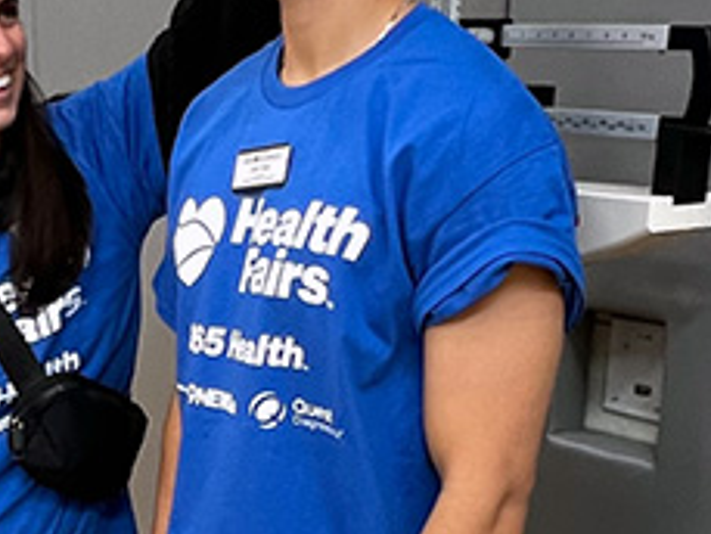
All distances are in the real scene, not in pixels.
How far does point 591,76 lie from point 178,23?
0.48 metres

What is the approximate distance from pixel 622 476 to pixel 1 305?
2.42 ft

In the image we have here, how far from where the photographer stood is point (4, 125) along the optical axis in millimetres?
1133

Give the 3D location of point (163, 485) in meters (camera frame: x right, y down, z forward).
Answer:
(-0.21, 0.24, 1.13)

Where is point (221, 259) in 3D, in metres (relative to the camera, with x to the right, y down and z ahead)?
(-0.12, -0.01, 0.90)

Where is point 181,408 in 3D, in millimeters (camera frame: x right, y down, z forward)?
(-168, 136, 993)

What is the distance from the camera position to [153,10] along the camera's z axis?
5.63ft

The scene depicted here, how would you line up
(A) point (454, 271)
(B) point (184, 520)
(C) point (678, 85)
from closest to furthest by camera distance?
(A) point (454, 271)
(B) point (184, 520)
(C) point (678, 85)

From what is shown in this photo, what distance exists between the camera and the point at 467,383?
0.80 metres

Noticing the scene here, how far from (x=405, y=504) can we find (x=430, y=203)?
0.25 metres

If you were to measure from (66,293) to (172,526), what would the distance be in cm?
32

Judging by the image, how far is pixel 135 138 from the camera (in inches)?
50.4

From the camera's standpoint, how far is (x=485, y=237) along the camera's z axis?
30.2 inches

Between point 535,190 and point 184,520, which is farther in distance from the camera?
point 184,520

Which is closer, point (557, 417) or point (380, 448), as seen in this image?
point (380, 448)

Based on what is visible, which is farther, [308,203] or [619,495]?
[619,495]

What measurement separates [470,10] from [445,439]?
696mm

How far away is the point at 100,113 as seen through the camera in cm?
128

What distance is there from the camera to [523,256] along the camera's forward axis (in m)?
0.75

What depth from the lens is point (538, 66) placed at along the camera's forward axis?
1301 mm

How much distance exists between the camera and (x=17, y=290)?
1149mm

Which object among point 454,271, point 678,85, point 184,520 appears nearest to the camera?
point 454,271

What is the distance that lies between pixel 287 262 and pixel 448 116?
172mm
